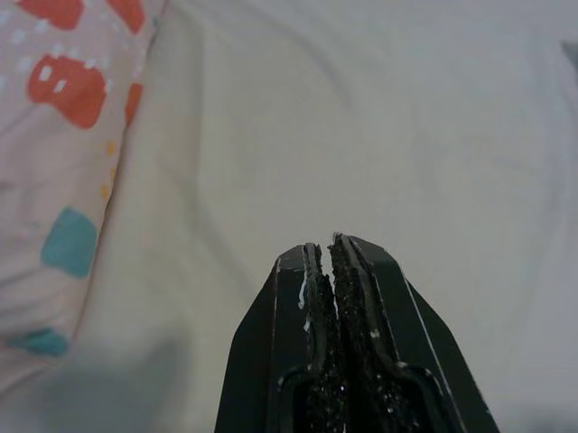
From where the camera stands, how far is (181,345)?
263mm

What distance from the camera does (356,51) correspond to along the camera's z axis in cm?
48.5

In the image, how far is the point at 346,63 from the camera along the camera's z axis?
0.469 m

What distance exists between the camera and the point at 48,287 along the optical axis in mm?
259

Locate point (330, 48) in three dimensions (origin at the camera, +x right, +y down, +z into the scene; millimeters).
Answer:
(52, -225, 484)

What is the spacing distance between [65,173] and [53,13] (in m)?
0.134

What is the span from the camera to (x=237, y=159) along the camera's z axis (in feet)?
1.190

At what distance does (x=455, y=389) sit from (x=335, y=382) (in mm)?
19

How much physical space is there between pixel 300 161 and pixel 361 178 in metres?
0.063

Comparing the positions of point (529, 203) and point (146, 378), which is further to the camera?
point (529, 203)

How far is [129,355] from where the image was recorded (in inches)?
10.05

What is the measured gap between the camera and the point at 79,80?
0.305 metres

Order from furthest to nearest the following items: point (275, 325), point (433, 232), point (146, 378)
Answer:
point (433, 232) > point (146, 378) > point (275, 325)

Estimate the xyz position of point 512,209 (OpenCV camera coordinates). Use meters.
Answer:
(0.219, -0.009, 0.365)

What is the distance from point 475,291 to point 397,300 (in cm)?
28.1

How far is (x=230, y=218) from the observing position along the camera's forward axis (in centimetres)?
32.5

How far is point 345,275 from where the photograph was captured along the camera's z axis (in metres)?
0.080

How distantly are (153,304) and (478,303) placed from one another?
260mm

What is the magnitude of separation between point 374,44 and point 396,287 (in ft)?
1.652

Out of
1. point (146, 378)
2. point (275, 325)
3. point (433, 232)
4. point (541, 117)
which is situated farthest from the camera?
point (541, 117)

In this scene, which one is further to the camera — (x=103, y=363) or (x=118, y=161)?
(x=118, y=161)

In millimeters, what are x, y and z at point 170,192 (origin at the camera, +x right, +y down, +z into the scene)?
(-109, -24, 332)

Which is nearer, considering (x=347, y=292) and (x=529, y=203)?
(x=347, y=292)
